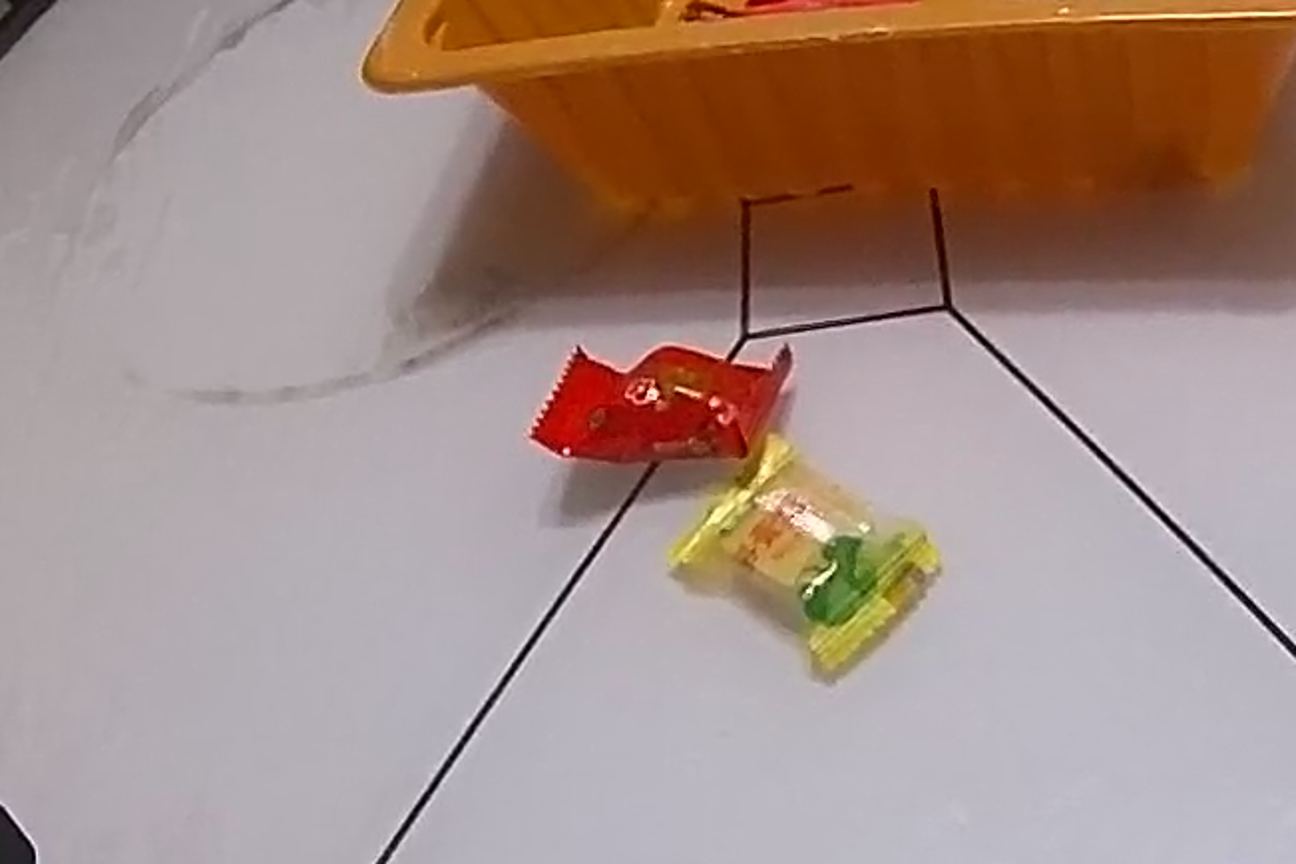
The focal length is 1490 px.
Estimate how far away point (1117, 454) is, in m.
0.28
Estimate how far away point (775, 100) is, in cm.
31.0
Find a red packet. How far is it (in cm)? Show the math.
Location: (663, 405)
Edges: (543, 400), (778, 411)
Apparent size = sqrt((778 - 543)**2 + (411 - 400)**2) = 235 px
True size ~ 4.7 cm
Depth = focal length * true size / apparent size = 1490 * 4.7 / 235 = 29.8 cm
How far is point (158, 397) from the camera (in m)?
0.36
